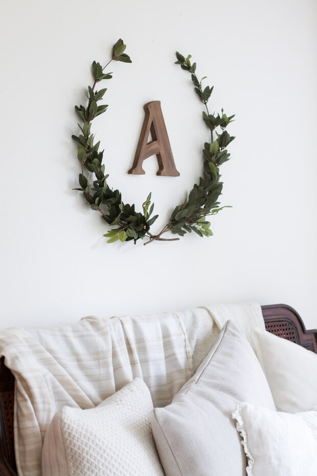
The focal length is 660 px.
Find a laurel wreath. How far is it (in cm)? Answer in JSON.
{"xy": [113, 198], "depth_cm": 183.3}
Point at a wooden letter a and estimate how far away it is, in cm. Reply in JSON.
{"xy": [155, 144], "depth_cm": 194.2}
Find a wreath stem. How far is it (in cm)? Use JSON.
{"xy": [159, 234], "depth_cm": 194.7}
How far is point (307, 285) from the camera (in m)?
2.323
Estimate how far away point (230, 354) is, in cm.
172.2
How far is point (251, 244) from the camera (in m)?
2.182
